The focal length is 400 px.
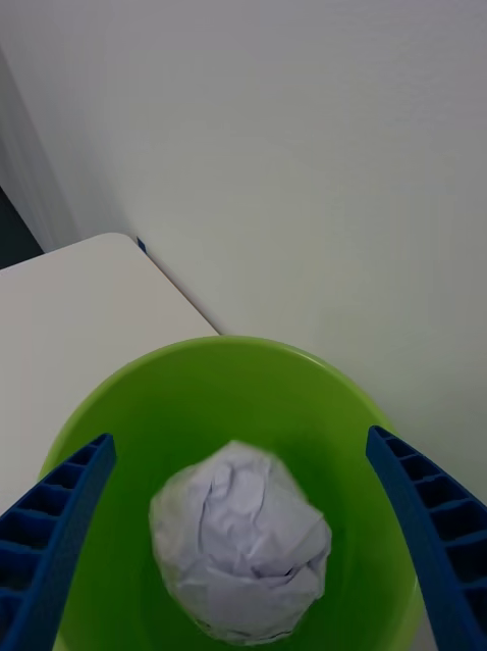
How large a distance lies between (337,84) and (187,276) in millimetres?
333

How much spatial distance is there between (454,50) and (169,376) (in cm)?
21.0

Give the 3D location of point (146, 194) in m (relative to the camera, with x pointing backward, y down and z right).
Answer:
(-0.534, -0.175, -0.130)

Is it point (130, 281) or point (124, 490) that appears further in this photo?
point (130, 281)

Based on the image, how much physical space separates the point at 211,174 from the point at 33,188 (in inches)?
42.04

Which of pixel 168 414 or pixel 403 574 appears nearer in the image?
pixel 403 574

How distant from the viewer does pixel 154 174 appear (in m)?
0.489

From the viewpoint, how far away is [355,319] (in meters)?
0.312

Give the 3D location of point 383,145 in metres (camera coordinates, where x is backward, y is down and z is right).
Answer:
(-0.230, -0.104, 0.080)

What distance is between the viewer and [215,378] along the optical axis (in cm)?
23.8

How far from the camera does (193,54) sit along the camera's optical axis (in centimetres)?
33.2

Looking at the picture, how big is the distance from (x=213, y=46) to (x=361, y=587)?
367mm

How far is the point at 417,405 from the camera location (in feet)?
0.974

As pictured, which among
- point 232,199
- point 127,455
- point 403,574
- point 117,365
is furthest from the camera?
point 117,365

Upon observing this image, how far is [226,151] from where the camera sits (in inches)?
13.85

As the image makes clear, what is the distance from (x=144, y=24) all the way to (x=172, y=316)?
31.0 centimetres

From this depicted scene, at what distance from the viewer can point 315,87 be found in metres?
0.250

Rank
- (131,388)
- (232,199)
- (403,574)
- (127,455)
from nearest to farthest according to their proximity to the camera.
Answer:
(403,574), (131,388), (127,455), (232,199)

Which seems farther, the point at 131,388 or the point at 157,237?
the point at 157,237

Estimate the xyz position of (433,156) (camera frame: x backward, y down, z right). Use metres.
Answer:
(-0.210, -0.089, 0.100)

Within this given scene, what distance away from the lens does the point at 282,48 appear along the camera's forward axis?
25.7cm

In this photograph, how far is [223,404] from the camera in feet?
0.835

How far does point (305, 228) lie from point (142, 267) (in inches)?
13.26
